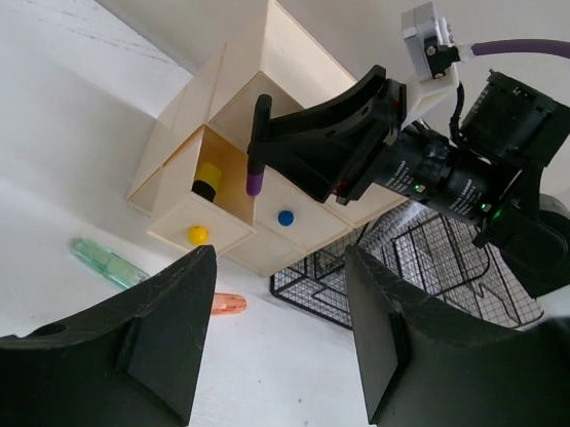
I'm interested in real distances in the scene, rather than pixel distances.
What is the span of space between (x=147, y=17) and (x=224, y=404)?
597mm

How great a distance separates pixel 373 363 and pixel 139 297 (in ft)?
0.191

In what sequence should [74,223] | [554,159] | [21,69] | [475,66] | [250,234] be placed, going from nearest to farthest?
[250,234] < [74,223] < [21,69] < [475,66] < [554,159]

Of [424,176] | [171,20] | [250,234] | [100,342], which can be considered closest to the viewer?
[100,342]

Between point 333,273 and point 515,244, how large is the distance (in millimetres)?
412

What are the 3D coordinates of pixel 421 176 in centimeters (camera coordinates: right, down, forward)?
(10.7, -2.9, 31.2)

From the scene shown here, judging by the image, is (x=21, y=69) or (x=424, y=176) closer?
(x=424, y=176)

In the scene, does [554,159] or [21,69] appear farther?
[554,159]

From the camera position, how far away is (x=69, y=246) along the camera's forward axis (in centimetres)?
40.3

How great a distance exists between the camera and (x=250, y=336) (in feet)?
1.686

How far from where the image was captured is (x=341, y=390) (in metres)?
0.588

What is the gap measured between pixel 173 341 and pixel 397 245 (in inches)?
36.58

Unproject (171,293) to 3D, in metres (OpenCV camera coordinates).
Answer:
(-0.028, 0.019, 0.099)

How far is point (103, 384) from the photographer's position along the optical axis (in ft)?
0.214

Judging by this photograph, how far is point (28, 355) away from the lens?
0.047 metres

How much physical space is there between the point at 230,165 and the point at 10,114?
0.236 m

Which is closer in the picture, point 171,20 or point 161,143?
point 161,143

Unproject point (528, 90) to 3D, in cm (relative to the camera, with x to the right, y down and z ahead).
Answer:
(17.4, -8.7, 27.9)

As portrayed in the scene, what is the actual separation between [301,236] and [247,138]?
0.170 m

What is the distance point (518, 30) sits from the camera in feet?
2.188

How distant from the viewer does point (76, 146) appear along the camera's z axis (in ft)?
1.524

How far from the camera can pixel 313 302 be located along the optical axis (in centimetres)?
63.3

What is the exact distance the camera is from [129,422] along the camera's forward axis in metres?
0.076
